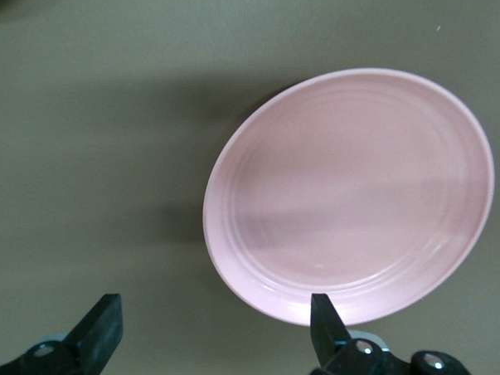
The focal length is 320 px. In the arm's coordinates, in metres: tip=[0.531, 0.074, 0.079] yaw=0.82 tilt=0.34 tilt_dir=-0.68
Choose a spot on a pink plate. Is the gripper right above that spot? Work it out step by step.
Pink plate: at (349, 192)
Going straight down, the gripper lands at: (219, 224)
Offset right in the picture: about 0.098 m
Offset up in the picture: about 0.014 m
Picture right, in the arm's axes = (cos(yaw), sin(yaw)) = (cos(0.82), sin(0.82)) = (0.682, 0.731)
Picture up, in the arm's axes = (-sin(yaw), cos(yaw)) = (-0.731, 0.682)
Move = offset right * picture right + offset up * picture up = 0.098 * (0.682, 0.731) + 0.014 * (-0.731, 0.682) = (0.057, 0.081) m
Goal = tip + move = (0.531, 0.074) + (0.057, 0.081) = (0.588, 0.155) m
Length of the move = sqrt(0.057^2 + 0.081^2) = 0.099 m
Lined up (within 0.02 m)? 0.099 >= 0.02, so no
